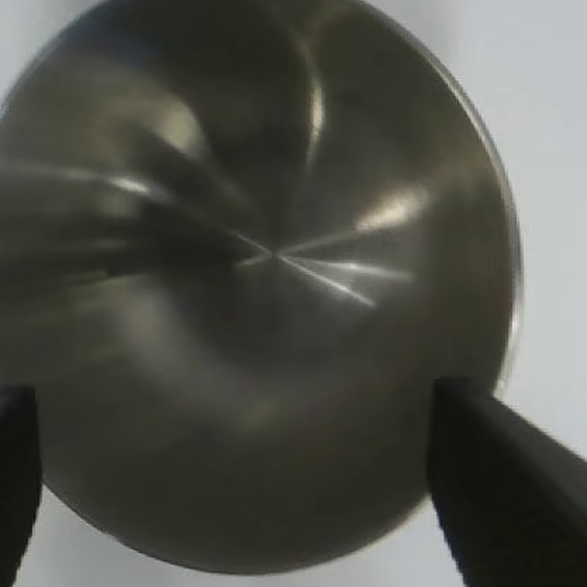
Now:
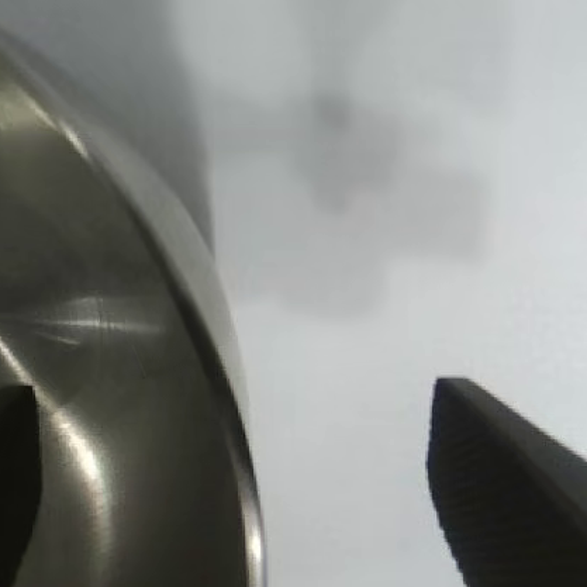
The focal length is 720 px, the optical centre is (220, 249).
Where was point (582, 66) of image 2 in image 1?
out of view
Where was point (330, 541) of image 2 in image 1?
hidden
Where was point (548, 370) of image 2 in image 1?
out of view
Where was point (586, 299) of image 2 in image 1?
out of view
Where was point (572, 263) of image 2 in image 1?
out of view
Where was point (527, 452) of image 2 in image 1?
on the gripper
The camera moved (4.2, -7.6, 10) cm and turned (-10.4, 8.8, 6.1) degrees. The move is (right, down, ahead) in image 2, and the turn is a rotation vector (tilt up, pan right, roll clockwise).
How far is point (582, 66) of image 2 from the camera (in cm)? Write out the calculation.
Match in image 1: out of view, so can't triangulate
Depth by eye ≈ 17.2 cm
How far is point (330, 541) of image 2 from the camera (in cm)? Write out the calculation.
Match in image 1: hidden, so can't triangulate
Depth by eye ≈ 21.0 cm
